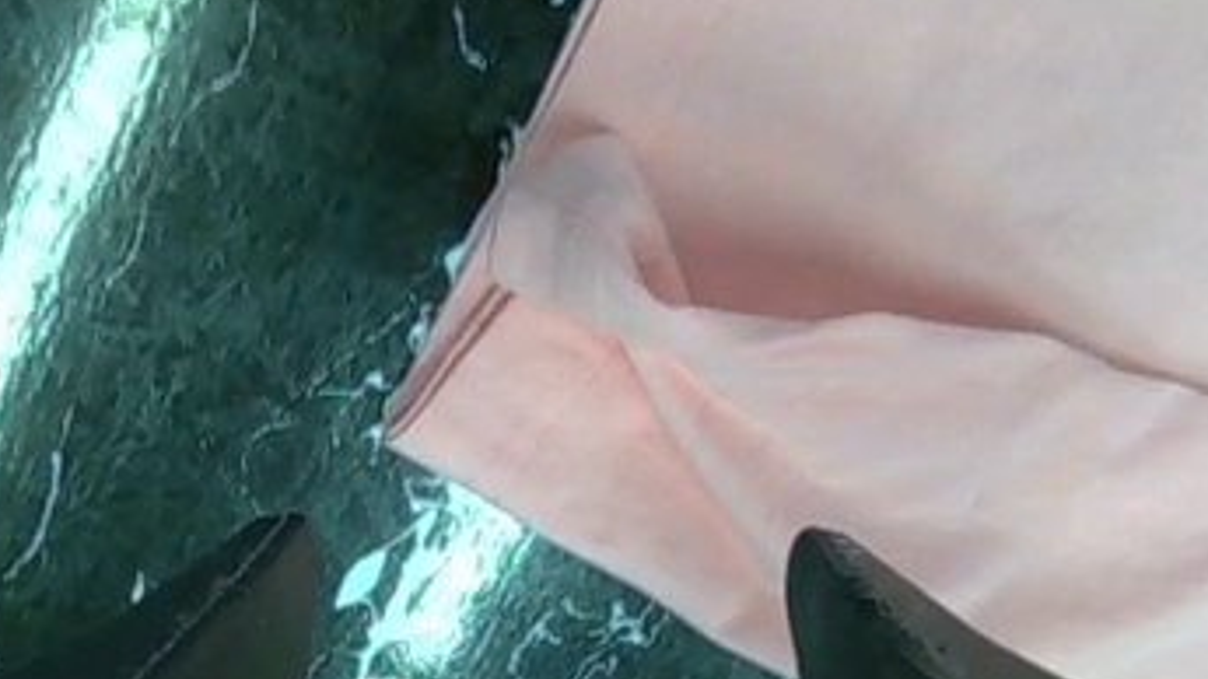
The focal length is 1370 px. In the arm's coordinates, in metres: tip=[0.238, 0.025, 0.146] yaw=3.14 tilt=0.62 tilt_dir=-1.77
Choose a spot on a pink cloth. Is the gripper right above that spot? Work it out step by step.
Pink cloth: at (1097, 173)
Going straight down, the gripper lands at: (466, 301)
Error right in the image ≈ 0.136 m
Error up in the image ≈ 0.025 m
Image right, in the arm's axes = (cos(yaw), sin(yaw)) = (cos(3.14), sin(3.14)) = (-1.000, 0.002)
Image up, in the arm's axes = (-sin(yaw), cos(yaw)) = (-0.002, -1.000)
Move = error right × image right + error up × image up = 0.136 × (-1.000, 0.002) + 0.025 × (-0.002, -1.000) = (-0.136, -0.025) m
New position = tip + move = (0.238, 0.025) + (-0.136, -0.025) = (0.102, 0.000) m
Length of the move = √((-0.136)² + (-0.025)²) = 0.138 m
Lined up (within 0.02 m)? 0.138 ≥ 0.02, so no
